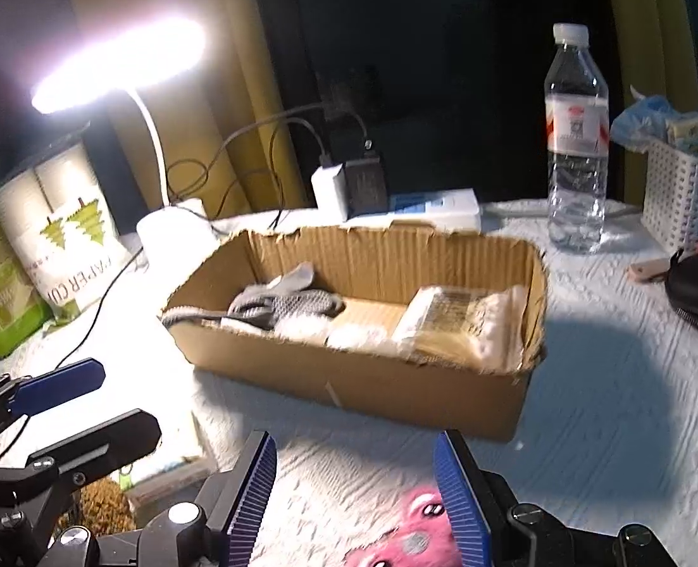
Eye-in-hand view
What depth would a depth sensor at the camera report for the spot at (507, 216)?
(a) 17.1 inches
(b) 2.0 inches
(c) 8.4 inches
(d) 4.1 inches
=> a
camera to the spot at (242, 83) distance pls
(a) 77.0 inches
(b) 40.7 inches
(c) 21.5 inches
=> c
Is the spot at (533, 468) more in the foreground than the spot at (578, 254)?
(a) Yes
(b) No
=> a
